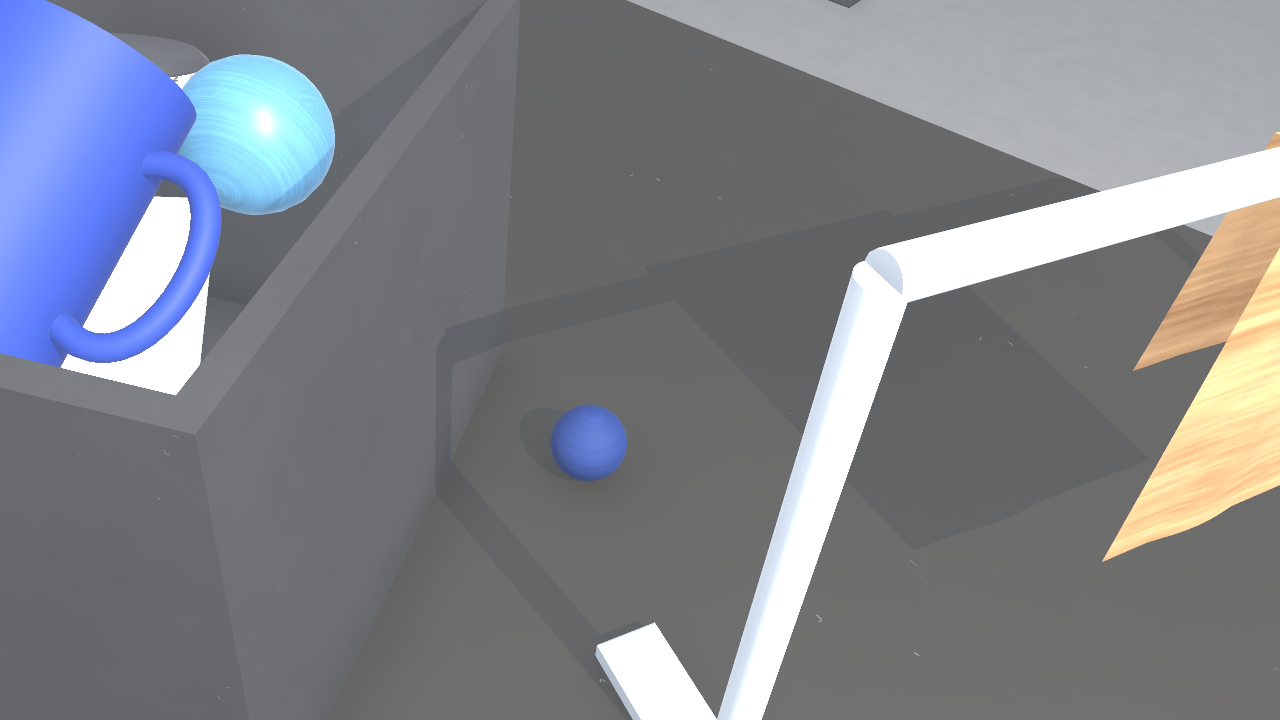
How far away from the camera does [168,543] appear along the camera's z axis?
12.98 inches

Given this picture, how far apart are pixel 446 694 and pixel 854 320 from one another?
11.26 inches

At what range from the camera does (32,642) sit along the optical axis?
1.254ft

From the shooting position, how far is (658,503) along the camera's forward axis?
593 millimetres

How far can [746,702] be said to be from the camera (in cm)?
41.5

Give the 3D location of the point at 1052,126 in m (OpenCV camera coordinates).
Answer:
(0.957, -0.542, 2.643)

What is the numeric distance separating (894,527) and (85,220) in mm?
411

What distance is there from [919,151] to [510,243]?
0.359m

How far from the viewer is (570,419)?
580 mm

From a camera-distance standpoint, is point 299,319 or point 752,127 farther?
point 752,127

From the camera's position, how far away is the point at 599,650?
51.0 cm

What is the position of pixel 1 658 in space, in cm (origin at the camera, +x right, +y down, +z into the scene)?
(-22.1, 10.3, 39.4)

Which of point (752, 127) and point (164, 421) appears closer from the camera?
point (164, 421)

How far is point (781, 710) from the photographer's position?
1.670 feet

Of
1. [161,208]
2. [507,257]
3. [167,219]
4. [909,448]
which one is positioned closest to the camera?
[167,219]

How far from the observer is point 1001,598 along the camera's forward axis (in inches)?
22.56

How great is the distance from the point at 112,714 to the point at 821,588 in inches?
12.60

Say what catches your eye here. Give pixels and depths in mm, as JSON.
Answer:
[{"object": "mug", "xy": [87, 183], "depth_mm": 373}]
